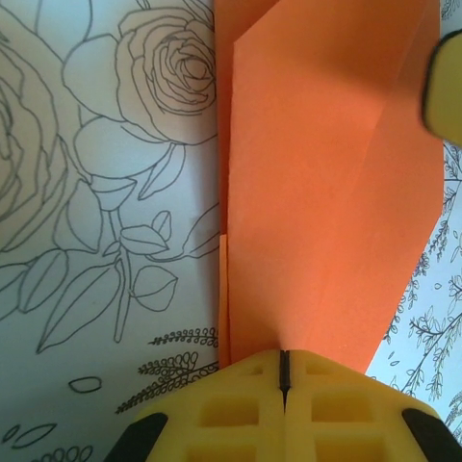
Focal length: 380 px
Do I correct left or right to get aligned with the orange sheet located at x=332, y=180?
Answer: Right
Estimate how much forward motion is left before the fingertips draw even with the orange sheet. (Unit: metres)
Answer: 0.022 m
